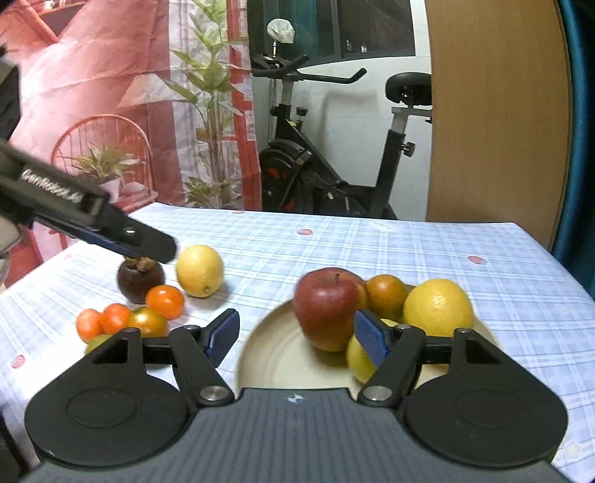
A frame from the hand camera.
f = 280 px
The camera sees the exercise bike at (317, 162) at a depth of 119.0 centimetres.
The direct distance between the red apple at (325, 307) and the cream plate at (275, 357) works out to 6.4 centimetres.
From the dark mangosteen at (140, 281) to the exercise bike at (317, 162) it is 104.3 centimetres.
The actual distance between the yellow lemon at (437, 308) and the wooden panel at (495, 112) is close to 47.2 centimetres.
